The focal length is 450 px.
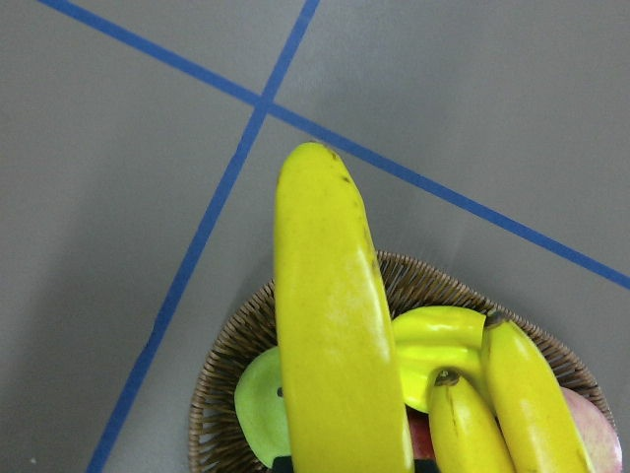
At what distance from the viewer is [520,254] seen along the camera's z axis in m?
0.376

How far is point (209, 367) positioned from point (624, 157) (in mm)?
392

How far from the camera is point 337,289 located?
13.9cm

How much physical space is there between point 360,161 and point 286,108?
0.071m

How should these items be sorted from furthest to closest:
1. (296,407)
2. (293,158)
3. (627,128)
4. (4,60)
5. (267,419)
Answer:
(627,128), (4,60), (267,419), (293,158), (296,407)

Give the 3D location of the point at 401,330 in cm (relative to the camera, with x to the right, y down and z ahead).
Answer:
(5.8, 6.4, 30.5)

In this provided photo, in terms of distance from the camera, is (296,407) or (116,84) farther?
(116,84)

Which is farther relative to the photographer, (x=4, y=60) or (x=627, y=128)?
(x=627, y=128)

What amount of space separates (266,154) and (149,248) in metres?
0.111

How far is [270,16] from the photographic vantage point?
0.359 m

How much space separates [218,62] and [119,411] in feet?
0.866

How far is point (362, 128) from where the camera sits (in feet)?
1.192

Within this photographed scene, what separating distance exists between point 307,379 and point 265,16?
314 mm

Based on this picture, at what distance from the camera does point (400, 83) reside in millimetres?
373

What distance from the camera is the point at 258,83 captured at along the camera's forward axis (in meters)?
0.353

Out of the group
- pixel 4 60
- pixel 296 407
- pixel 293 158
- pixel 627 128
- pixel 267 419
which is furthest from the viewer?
pixel 627 128

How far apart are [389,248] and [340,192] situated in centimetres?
20.6

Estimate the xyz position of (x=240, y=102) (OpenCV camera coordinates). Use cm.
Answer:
(-5.7, -10.1, 34.9)

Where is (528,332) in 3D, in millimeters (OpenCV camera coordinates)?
(152, 70, 324)

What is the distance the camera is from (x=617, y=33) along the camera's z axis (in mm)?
413

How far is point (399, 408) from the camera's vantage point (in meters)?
0.131

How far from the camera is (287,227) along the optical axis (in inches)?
6.21
